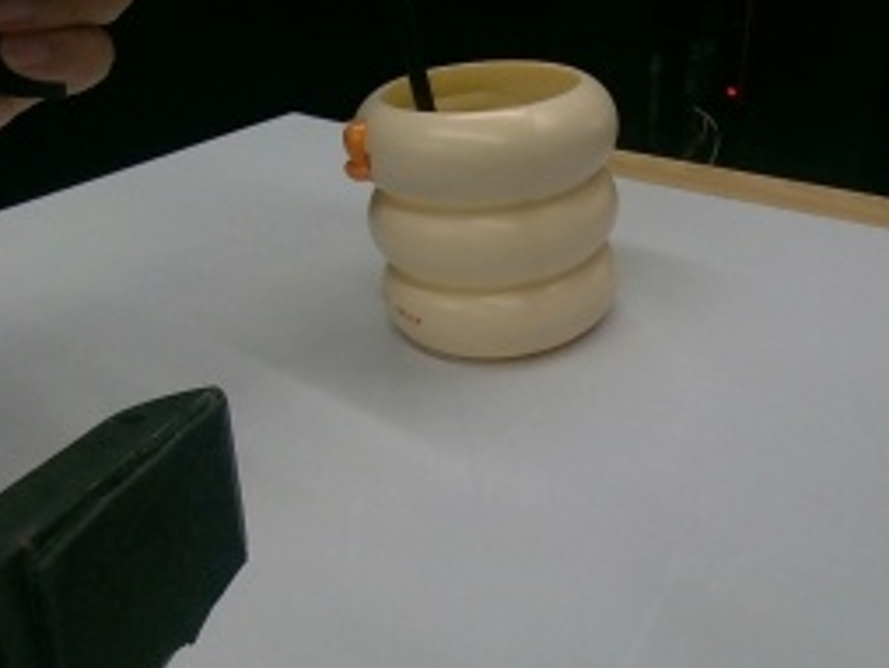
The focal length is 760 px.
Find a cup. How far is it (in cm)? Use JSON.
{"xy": [484, 169], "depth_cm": 25.9}
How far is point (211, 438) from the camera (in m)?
0.08
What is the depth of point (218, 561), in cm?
8.3
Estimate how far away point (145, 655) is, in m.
0.07
